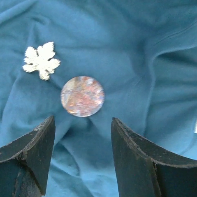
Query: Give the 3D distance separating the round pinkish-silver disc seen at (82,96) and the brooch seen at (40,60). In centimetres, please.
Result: Straight line: 6.0 cm.
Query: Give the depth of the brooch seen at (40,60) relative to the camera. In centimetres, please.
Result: Depth: 19.1 cm.
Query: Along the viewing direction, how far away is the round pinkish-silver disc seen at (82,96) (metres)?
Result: Looks like 0.188 m.
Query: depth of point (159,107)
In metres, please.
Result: 0.192 m or so.
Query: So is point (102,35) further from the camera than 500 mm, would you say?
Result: No.
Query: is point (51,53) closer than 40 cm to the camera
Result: Yes.
